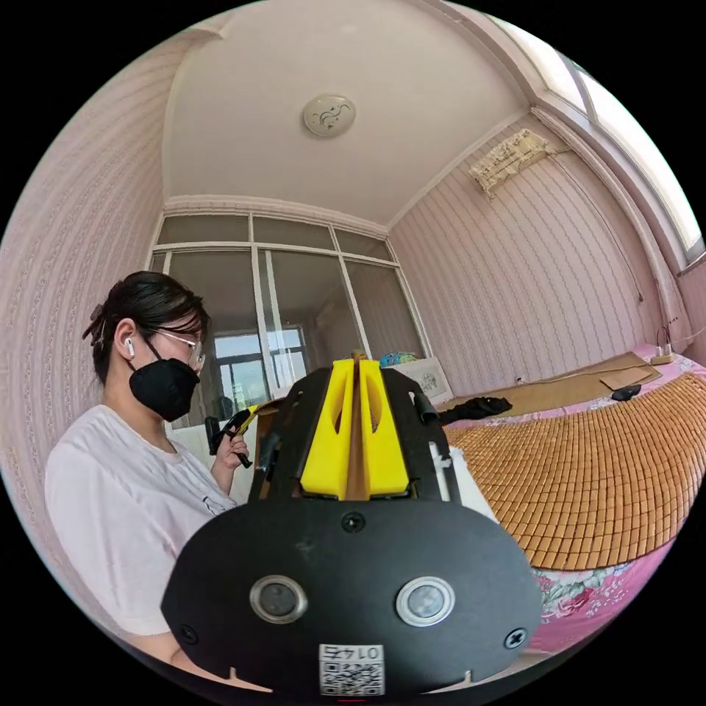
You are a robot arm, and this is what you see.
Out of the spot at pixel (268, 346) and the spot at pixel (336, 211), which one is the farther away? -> spot at pixel (336, 211)
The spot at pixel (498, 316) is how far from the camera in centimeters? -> 169
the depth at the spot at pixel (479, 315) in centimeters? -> 186
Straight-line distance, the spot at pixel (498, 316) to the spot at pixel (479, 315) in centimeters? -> 21
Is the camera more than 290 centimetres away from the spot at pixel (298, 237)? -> No
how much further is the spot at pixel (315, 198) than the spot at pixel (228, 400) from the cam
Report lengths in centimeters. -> 46
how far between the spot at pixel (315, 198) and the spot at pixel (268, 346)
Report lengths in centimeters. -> 163
